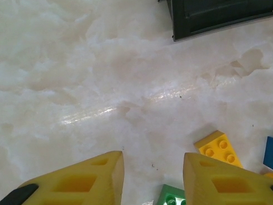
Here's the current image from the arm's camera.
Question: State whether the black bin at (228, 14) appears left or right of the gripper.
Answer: right

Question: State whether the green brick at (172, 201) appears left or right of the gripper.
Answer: right

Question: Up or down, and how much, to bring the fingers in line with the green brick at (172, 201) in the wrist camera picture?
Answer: down 130 mm

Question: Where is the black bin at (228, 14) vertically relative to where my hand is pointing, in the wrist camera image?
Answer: up 39 mm

